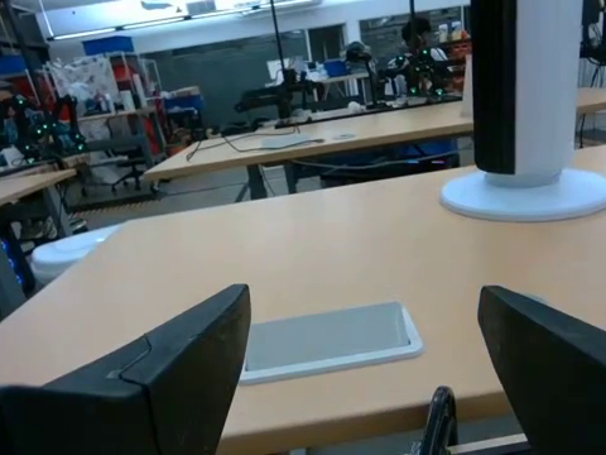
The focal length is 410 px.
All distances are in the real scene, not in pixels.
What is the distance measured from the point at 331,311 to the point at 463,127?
1132 millimetres

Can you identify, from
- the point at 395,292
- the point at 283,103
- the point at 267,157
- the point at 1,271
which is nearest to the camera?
the point at 395,292

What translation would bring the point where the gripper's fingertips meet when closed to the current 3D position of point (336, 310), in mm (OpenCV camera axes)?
(22, 76, 364)

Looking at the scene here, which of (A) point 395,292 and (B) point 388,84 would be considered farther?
(B) point 388,84

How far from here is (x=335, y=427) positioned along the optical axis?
0.32m

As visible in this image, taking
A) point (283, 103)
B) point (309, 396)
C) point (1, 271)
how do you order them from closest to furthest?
point (309, 396), point (1, 271), point (283, 103)

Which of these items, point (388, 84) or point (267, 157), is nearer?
point (267, 157)

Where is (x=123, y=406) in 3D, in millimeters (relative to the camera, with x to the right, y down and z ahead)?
(-23, 22, 52)

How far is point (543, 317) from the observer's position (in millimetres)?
80

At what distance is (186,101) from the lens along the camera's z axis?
5154mm

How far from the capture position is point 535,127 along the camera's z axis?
0.64m

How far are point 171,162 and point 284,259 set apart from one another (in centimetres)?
96.8

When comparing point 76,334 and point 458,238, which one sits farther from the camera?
point 458,238

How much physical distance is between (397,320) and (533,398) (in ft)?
1.13

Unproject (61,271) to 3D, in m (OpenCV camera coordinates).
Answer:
(-0.807, 0.146, 1.413)

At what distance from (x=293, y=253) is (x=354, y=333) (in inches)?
10.27

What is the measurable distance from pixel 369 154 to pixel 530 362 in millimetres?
1461

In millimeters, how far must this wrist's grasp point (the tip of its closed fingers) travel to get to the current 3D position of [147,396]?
64

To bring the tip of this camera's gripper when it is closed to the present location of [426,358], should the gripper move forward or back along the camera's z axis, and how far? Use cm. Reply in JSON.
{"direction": "forward", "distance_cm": 25.8}

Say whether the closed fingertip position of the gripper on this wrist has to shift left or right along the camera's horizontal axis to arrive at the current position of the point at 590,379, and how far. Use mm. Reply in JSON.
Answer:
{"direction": "right", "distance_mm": 30}

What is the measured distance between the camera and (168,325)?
8.0cm

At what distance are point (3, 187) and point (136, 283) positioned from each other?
1.80m

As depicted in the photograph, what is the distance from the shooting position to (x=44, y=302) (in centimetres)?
64.0

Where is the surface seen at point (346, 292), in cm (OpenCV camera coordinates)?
(5.5, 8.1, 50.6)

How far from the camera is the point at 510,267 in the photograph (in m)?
0.49

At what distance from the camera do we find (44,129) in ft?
8.54

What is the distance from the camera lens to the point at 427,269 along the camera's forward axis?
1.716ft
